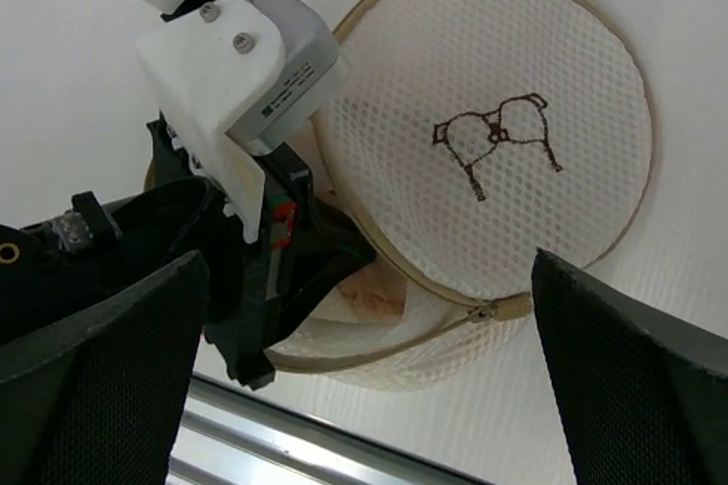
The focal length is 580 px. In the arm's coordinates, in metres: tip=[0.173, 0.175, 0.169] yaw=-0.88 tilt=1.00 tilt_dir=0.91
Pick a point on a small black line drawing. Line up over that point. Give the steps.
Small black line drawing: pixel (500, 135)
Spot straight below the gripper: (446, 253)
Error right in the image ≈ 0.021 m
Error up in the image ≈ 0.052 m
Image right, in the arm's axes = (cos(yaw), sin(yaw)) = (cos(-0.88), sin(-0.88)) = (0.637, -0.771)
Image up, in the arm's axes = (-sin(yaw), cos(yaw)) = (0.771, 0.637)
Move = error right · image right + error up · image up = 0.021 · (0.637, -0.771) + 0.052 · (0.771, 0.637) = (0.053, 0.017) m
New position = tip + move = (0.173, 0.175) + (0.053, 0.017) = (0.226, 0.192) m
Length of the move = √(0.053² + 0.017²) = 0.056 m
Lined up already (within 0.02 m)? 0.056 ≥ 0.02, so no
